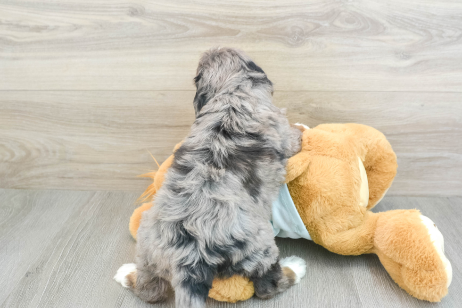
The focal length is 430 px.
### Tell me the width of the merle puppy @ (220, 191) in the real world. [cm] Just the number.
18.1

### Checking: how far is the teddy bear @ (343, 211) from my camera right now, in cm? Just the number.
53.3

